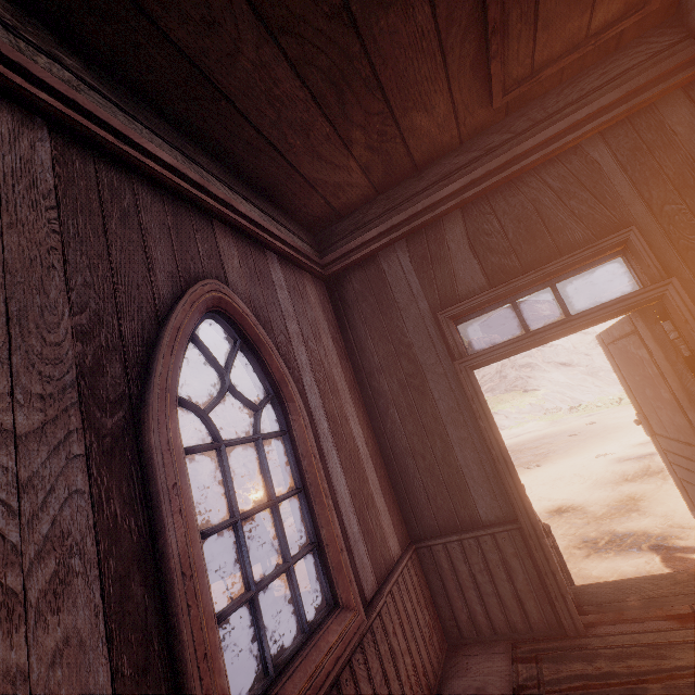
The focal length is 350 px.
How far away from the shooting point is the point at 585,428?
56.3 feet

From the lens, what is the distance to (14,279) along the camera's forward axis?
127 centimetres

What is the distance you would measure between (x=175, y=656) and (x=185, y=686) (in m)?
0.10

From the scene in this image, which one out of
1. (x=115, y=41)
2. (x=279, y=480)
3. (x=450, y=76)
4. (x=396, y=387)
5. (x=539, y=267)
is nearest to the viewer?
(x=115, y=41)

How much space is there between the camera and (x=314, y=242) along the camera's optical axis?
4121mm

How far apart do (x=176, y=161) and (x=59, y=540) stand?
7.25 feet

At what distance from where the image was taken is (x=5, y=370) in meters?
1.14

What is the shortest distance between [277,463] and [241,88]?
28.8 metres

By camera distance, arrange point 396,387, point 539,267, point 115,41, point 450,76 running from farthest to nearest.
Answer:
point 396,387, point 539,267, point 450,76, point 115,41

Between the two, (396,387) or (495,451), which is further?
(396,387)

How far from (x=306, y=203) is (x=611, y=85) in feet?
9.50

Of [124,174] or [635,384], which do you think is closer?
[124,174]

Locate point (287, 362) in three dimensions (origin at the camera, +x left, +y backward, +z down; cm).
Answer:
(47, -269, 11)

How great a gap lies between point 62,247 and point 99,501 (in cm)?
106

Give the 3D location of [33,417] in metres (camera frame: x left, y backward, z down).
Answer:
(1.05, -1.16, 0.23)

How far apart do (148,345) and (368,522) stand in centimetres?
214

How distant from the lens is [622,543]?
18.6 feet

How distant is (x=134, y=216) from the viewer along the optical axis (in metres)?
1.90

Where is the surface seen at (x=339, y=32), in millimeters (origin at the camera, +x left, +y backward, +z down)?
(52, -2225, -2020)

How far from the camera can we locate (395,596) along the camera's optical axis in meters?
2.64

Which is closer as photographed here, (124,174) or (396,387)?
(124,174)

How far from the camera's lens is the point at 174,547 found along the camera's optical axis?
1.31 meters

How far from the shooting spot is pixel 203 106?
94.2 inches
